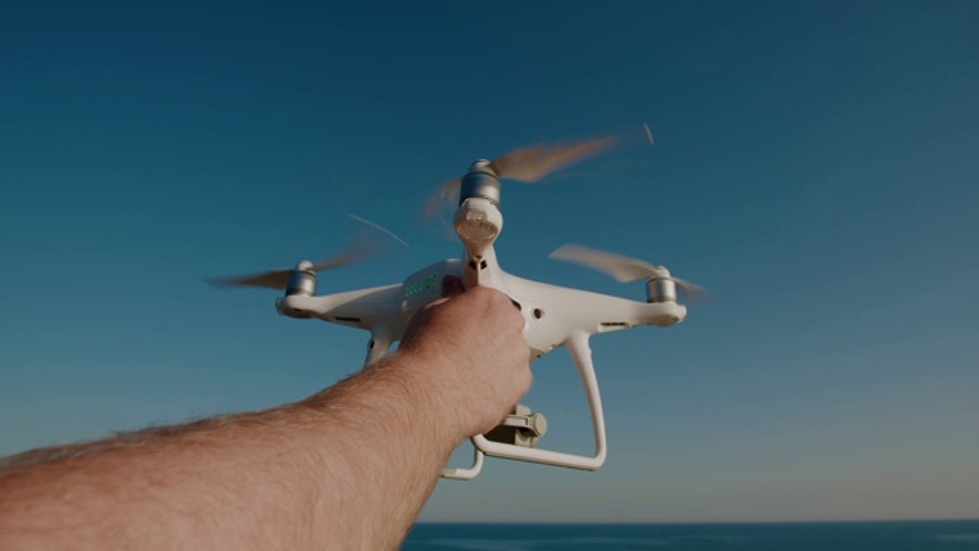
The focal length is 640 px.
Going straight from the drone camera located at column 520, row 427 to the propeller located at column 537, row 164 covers 21.7 centimeters.
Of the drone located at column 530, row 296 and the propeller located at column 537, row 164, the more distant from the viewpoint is the drone.
